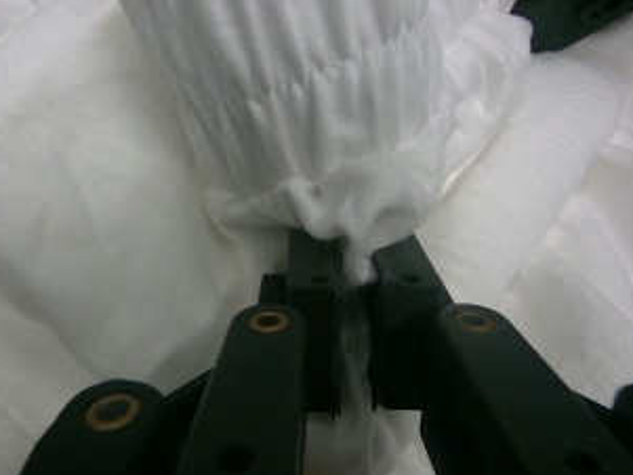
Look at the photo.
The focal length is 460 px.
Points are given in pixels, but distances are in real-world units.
point column 104, row 455 to point column 499, row 91 straight line = 129 mm
point column 421, row 316 to point column 432, row 38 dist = 58 mm
more distant of point column 421, row 316 / point column 104, row 455 = Point column 421, row 316
point column 499, row 91 camera depth = 131 mm
Euclidean point column 131, row 402–point column 577, row 228 = 137 mm
distance from camera to point column 415, row 276 = 79 mm
depth of point column 577, row 228 = 144 mm
farther from lens, point column 131, row 402 or point column 432, row 38 = Point column 432, row 38
